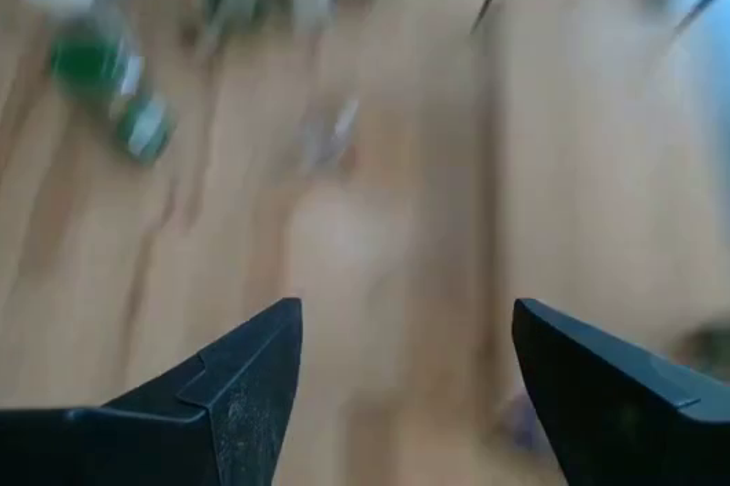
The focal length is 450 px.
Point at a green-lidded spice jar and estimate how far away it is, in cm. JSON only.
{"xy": [101, 73], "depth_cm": 28.6}
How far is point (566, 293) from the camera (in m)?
0.34
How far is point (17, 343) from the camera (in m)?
0.33
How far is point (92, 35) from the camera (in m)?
0.29
